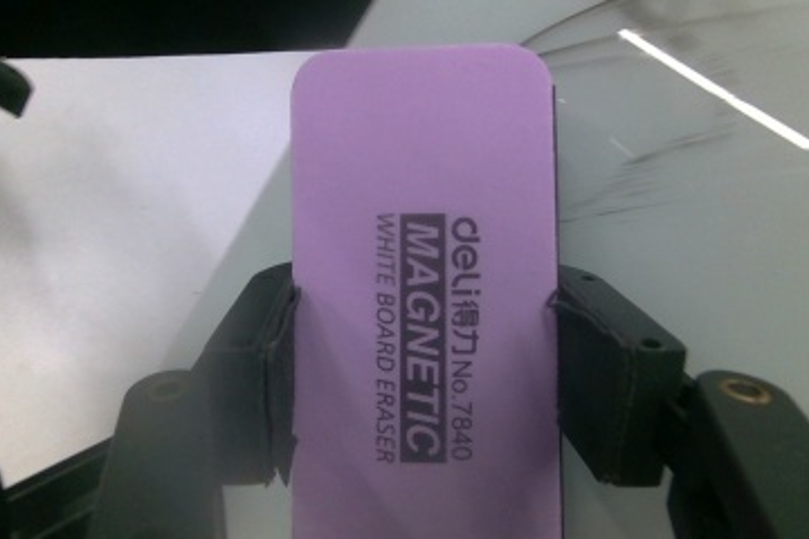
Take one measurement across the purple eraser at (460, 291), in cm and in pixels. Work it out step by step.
Real span ≈ 4.6 cm
Opposite edges: (304, 291), (551, 291)
Span in pixels = 551 - 304 = 247 px
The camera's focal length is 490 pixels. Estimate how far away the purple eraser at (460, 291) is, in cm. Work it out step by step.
Depth = focal length · real span / span in pixels = 490 · 4.6 / 247 = 9.1 cm
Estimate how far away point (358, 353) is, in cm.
9.1
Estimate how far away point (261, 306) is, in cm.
8.5
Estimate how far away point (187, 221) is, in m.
0.309
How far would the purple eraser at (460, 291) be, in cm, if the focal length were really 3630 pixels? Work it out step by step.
Depth = focal length · real span / span in pixels = 3630 · 4.6 / 247 = 67.6 cm
